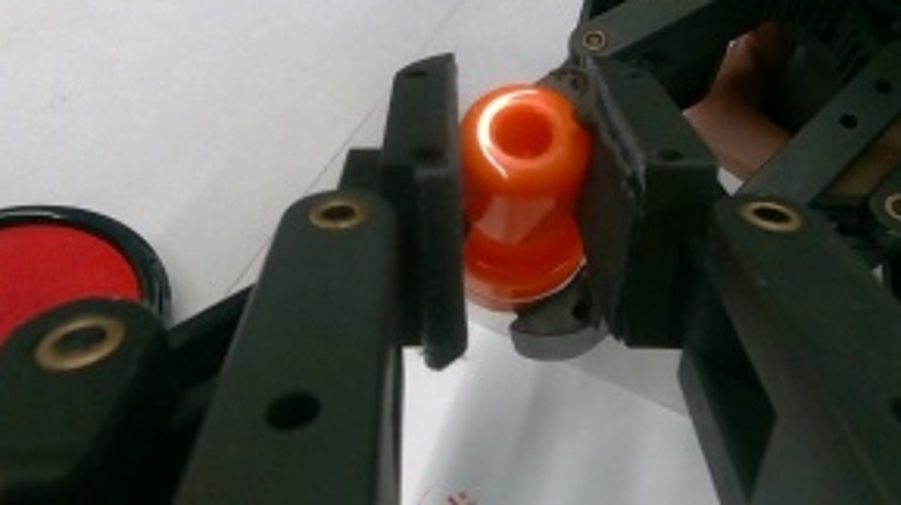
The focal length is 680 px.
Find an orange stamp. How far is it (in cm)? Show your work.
Location: (522, 216)
Edge pixels: (526, 85), (526, 303)
Apparent size = 303 - 85 = 218 px
Actual size: about 3.3 cm
Distance = focal length * actual size / apparent size = 680 * 3.3 / 218 = 10.3 cm
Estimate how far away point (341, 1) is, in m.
0.295
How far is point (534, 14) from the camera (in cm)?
32.4
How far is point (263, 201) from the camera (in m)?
0.212
